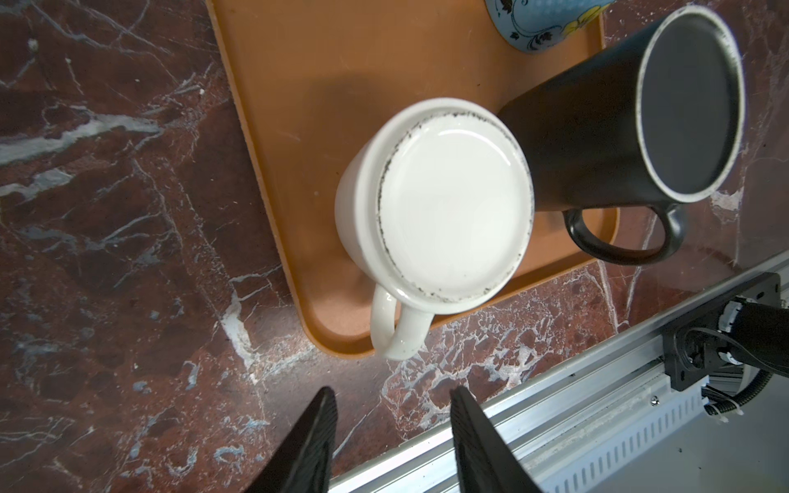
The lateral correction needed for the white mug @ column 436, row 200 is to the right.
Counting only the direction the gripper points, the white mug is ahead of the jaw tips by 42 millimetres.
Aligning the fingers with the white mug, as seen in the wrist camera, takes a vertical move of 54 millimetres up.
